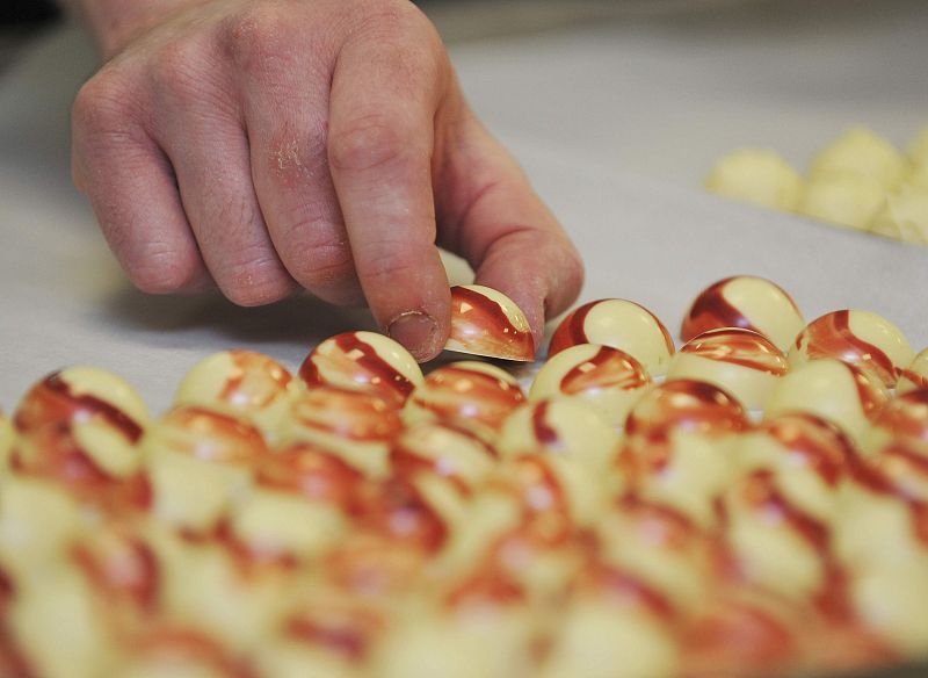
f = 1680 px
The real-world length of the red marbled bonbon @ [70, 409] comes to approximately 28 millimeters.
The real width of the cream colored candy @ [81, 424] is roughly 30 millimeters.
From the lens, the red marbled bonbon @ [70, 409] is about 377 millimeters away.
The distance of the red marbled bonbon @ [70, 409] from the white chocolate bonbon @ [363, 366] is about 78 millimeters.
The longest side of the white chocolate bonbon @ [363, 366] is approximately 29 millimeters.
